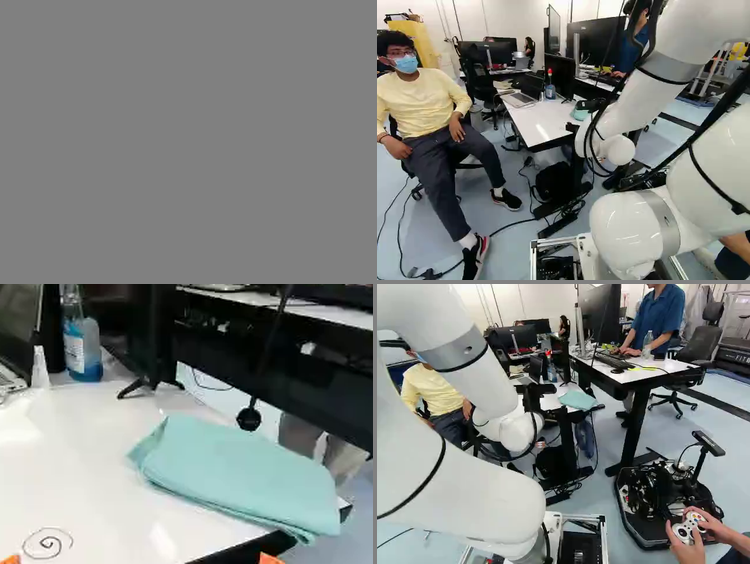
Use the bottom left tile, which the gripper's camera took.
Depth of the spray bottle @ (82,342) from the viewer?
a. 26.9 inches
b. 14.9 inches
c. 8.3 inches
a
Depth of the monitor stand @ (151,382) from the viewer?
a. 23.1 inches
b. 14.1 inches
a
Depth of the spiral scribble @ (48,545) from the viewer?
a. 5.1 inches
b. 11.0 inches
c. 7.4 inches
b
